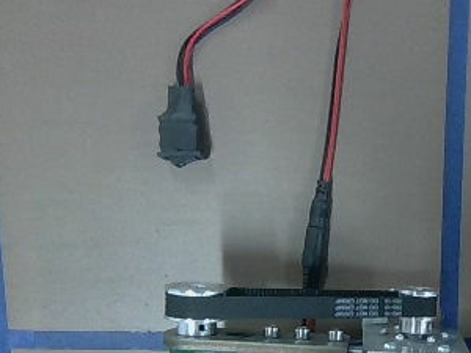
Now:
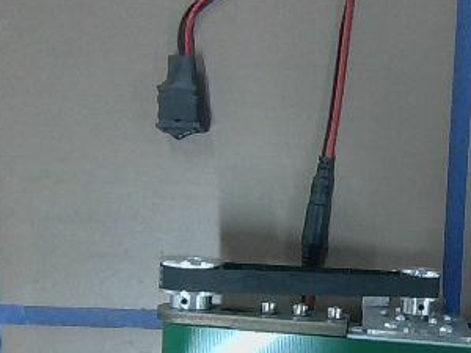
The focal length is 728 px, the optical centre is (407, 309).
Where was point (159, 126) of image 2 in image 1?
[160, 155]
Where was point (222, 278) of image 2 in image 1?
[225, 305]
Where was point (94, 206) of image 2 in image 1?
[100, 232]
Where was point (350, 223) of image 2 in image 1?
[349, 244]
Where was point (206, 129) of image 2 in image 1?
[206, 156]
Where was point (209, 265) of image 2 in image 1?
[213, 293]
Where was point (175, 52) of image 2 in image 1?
[174, 83]
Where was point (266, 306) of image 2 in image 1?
[268, 331]
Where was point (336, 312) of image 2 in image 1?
[337, 335]
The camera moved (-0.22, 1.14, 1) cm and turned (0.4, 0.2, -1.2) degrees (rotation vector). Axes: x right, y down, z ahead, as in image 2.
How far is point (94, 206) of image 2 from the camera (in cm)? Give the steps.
Match in image 1: (100, 232)
Lens distortion: small
Corrected for the turn = (100, 232) rotated by (-0.4, -0.2, 1.2) degrees = (99, 231)
Shift in y = 231 - 206 = 25 px
Pixels from centre = 231 - 309 = -78 px
Depth = (focal length × move down - pixels from centre × move ahead) / shift = (728 × 1.14 - (-78) × 1) / 25 = (829.92 - (-78)) / 25 = 907.92 / 25 = 36.3 cm
